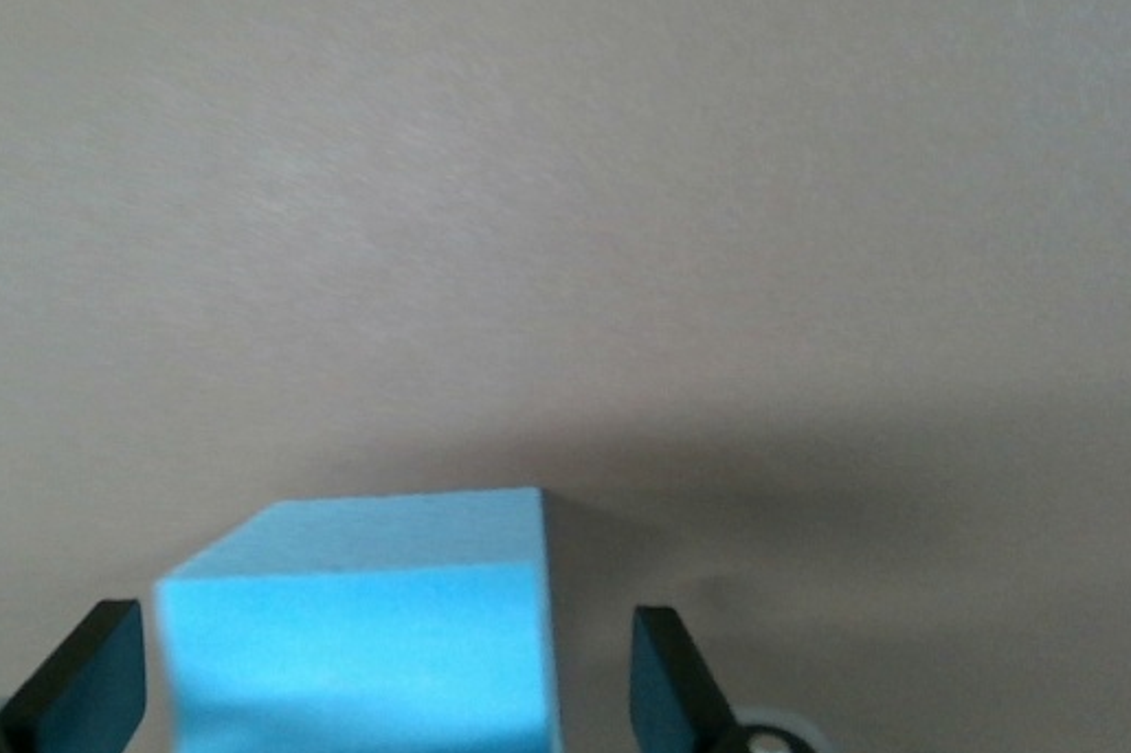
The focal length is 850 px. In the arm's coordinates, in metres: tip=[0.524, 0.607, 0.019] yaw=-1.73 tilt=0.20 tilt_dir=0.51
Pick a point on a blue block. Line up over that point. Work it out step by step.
Blue block: at (359, 664)
Spot straight below the gripper: (395, 624)
Gap right in the image ≈ 0.002 m
Gap up in the image ≈ 0.007 m (measured parallel to the ground, though from here the point appears below the landing spot)
Image right, in the arm's axes = (cos(yaw), sin(yaw)) = (cos(-1.73), sin(-1.73)) = (-0.159, -0.987)
Image up, in the arm's axes = (-sin(yaw), cos(yaw)) = (0.987, -0.159)
Move = gap right × image right + gap up × image up = 0.002 × (-0.159, -0.987) + 0.007 × (0.987, -0.159) = (0.007, -0.003) m
Goal = tip + move = (0.524, 0.607) + (0.007, -0.003) = (0.531, 0.604) m
Distance to move = √(0.007² + (-0.003)²) = 0.008 m
Lined up already (within 0.02 m)? 0.008 < 0.02, so yes
